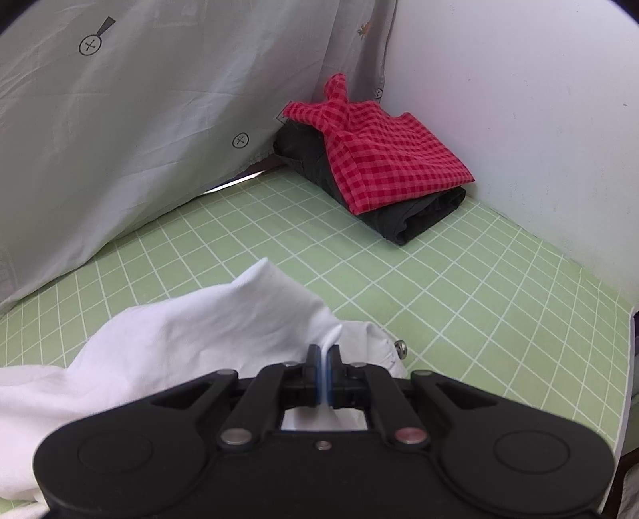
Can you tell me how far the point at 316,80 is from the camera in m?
0.412

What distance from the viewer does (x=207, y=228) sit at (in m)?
0.385

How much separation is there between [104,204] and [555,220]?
0.685 meters

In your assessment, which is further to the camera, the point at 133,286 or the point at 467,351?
the point at 133,286

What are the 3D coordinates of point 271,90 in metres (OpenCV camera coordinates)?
(-0.080, -0.276, 0.371)

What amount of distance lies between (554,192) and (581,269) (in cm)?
14.2

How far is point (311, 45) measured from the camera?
0.353 m

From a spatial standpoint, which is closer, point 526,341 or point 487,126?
point 526,341

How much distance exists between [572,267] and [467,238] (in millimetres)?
211

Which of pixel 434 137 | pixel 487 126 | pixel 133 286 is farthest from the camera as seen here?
pixel 434 137

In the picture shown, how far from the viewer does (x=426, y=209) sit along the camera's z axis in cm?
41.0

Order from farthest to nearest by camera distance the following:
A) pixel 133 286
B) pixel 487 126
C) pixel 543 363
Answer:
pixel 487 126
pixel 133 286
pixel 543 363

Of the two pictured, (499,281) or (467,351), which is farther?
(499,281)

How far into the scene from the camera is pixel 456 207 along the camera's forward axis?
1.504 feet

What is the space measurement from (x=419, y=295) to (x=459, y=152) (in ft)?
1.044

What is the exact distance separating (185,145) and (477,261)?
0.422m

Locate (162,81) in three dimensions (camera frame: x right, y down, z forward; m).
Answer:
(-0.199, -0.240, 0.264)

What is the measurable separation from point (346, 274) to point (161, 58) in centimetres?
35.0

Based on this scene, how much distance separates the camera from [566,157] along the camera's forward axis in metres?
0.320

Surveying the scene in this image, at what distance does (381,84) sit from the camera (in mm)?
506

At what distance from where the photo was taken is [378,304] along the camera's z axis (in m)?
0.306

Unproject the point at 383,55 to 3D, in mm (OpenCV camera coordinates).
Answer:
(115, -441, 463)

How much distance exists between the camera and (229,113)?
35.0cm
